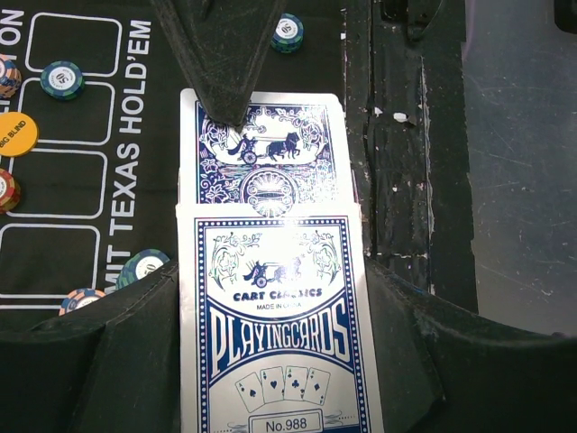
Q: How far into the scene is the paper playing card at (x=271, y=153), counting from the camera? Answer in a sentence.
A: The distance from the camera to the paper playing card at (x=271, y=153) is 130mm.
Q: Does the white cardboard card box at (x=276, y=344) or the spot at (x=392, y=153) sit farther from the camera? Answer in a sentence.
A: Of the white cardboard card box at (x=276, y=344) and the spot at (x=392, y=153), the more remote from the camera is the spot at (x=392, y=153).
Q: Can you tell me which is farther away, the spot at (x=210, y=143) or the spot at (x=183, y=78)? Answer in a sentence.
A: Of the spot at (x=210, y=143) and the spot at (x=183, y=78), the camera is farther from the spot at (x=183, y=78).
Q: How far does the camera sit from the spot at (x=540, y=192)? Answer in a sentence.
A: The spot at (x=540, y=192) appears at a camera distance of 432mm.
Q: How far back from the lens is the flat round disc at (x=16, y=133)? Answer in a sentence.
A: Relative to the camera, the flat round disc at (x=16, y=133) sits at a depth of 357mm.
